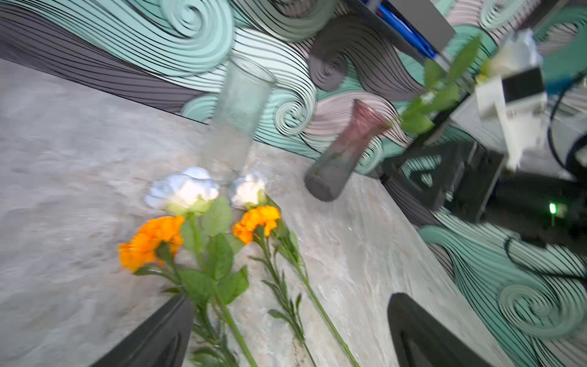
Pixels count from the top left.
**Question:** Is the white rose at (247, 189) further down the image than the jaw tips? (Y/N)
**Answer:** N

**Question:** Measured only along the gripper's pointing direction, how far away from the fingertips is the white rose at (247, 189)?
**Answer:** 253 millimetres

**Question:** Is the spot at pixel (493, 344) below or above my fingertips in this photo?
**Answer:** below

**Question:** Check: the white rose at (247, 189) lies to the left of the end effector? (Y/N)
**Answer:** Y

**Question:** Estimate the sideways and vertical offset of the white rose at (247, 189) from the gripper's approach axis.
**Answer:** left by 72 millimetres, down by 75 millimetres

